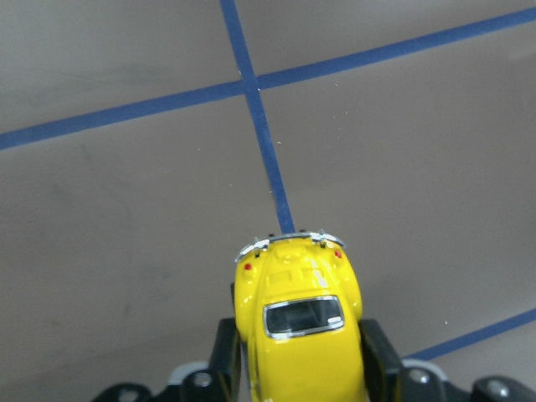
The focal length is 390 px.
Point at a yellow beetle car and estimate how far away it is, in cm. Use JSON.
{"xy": [298, 307], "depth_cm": 12.7}
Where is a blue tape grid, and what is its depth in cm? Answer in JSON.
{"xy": [252, 84], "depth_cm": 27.5}
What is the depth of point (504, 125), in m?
0.31
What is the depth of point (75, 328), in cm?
27.0
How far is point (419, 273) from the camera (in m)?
0.30
